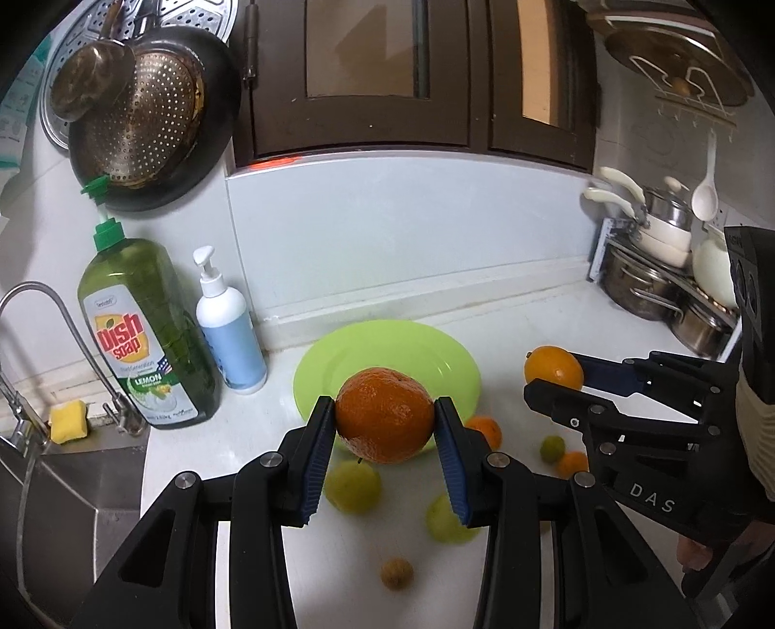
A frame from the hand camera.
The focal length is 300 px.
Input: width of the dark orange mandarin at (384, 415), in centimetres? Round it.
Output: 4 centimetres
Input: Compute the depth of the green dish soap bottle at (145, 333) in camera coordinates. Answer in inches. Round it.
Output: 8 inches
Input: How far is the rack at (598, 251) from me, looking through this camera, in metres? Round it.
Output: 0.54 metres
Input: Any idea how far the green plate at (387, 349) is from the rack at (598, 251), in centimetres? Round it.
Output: 55 centimetres
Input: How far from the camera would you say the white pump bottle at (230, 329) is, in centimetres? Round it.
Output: 28 centimetres
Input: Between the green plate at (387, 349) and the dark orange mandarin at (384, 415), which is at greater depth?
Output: the green plate
